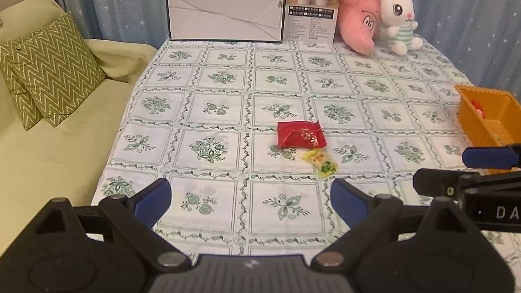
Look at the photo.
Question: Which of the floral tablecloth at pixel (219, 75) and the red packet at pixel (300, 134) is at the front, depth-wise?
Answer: the red packet

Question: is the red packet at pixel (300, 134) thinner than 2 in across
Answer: yes

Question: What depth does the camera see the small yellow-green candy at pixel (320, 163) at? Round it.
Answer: around 0.34 m

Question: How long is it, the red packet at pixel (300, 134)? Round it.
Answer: around 0.06 m

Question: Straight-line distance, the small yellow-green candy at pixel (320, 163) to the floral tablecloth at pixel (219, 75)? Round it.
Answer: around 0.26 m

